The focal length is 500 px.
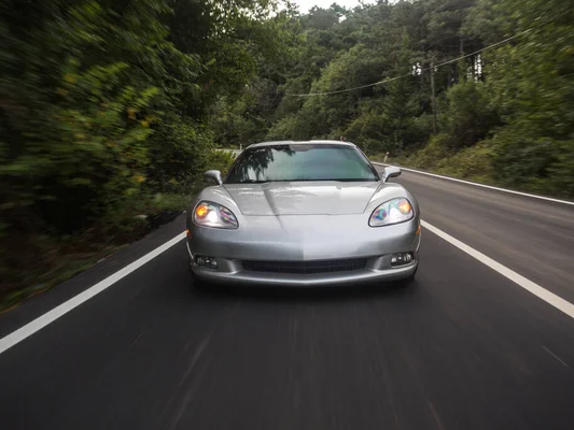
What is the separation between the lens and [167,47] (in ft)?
25.9

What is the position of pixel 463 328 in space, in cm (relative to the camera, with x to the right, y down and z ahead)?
(115, 74, 324)

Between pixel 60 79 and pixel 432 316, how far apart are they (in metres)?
3.77

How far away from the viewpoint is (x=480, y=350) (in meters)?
2.86

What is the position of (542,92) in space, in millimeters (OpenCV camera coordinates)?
(6491, -3109, 12609)

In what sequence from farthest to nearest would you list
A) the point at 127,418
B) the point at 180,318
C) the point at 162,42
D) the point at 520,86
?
the point at 520,86 > the point at 162,42 > the point at 180,318 > the point at 127,418

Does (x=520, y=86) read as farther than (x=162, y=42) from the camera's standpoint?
Yes

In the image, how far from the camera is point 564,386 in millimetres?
2404

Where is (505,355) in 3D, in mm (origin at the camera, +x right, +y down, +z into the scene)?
(1231, 791, 2790)

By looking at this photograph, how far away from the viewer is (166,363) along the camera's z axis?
2.77 m

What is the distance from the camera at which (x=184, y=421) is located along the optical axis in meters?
2.16

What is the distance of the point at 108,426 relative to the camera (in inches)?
84.0

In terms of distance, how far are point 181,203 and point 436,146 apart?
2574cm

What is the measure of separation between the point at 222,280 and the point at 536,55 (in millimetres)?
12101

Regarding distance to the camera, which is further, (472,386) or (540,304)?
(540,304)

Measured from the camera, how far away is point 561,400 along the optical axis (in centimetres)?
227

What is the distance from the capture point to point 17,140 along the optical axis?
3955 mm

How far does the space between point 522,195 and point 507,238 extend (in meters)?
5.62

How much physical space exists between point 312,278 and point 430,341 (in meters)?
0.94

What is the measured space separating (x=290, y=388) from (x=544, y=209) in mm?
8087

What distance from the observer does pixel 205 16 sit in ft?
45.1

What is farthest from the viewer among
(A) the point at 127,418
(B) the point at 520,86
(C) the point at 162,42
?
(B) the point at 520,86

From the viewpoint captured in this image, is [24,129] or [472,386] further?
[24,129]
